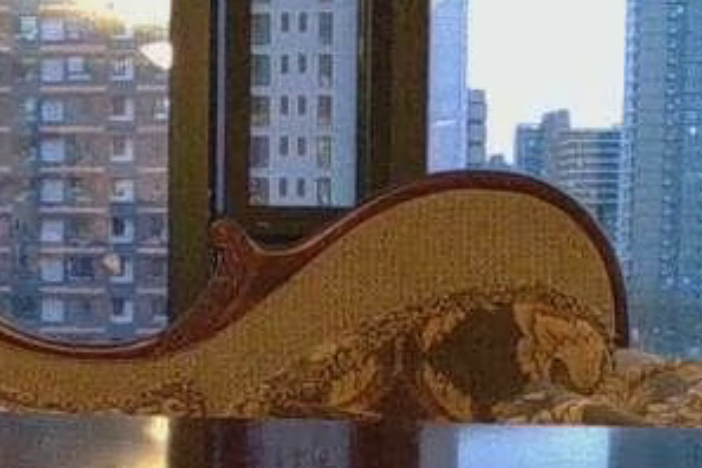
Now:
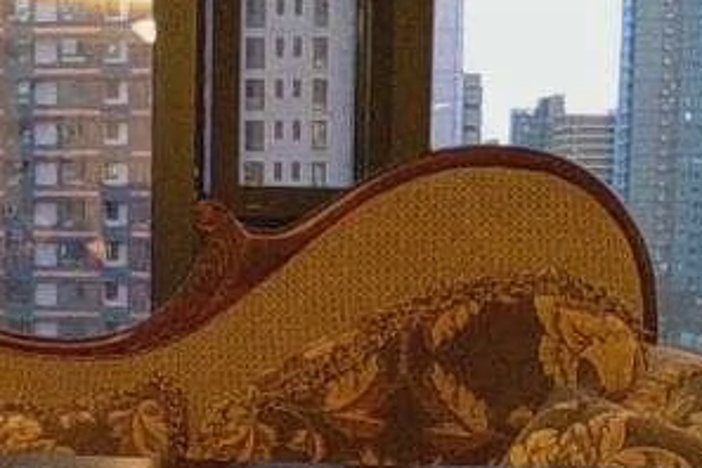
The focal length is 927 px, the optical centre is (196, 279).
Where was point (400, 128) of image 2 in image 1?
[401, 146]
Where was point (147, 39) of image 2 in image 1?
[157, 61]
